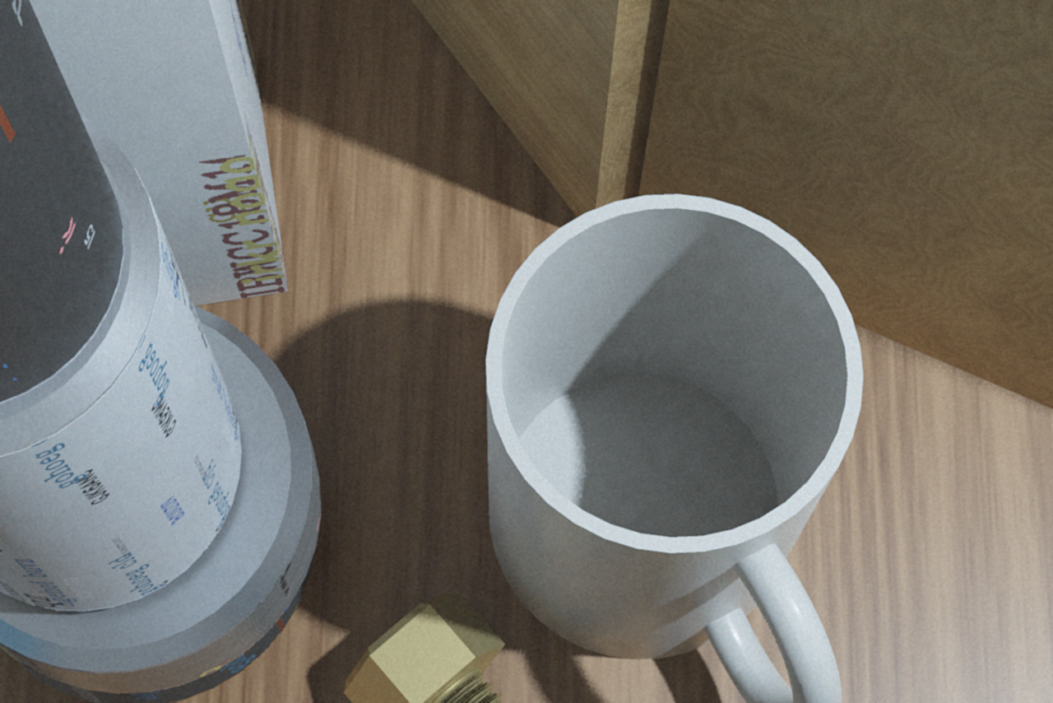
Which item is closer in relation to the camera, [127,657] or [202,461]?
[202,461]

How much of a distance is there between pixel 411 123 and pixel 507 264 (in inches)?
1.86

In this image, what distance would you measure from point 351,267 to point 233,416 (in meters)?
0.110

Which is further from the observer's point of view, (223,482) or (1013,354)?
(1013,354)

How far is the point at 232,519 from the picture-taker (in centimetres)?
45.0

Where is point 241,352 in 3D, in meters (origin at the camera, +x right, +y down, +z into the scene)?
(-0.063, 0.000, 0.462)

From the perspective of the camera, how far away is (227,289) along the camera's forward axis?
532 mm

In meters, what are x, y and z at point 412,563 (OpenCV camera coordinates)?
(-0.028, 0.052, 0.519)

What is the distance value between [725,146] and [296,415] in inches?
4.53

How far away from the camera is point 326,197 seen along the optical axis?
550mm

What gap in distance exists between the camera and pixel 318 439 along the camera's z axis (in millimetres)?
528

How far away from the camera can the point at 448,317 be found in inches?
21.23

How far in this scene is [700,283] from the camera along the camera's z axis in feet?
1.527

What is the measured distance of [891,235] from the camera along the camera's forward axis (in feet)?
1.588

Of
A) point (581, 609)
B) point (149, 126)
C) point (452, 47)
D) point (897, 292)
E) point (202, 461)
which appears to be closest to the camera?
point (202, 461)

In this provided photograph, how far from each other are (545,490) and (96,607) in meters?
0.100

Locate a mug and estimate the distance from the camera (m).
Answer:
(670, 434), 0.526 m

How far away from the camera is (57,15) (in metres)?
0.388
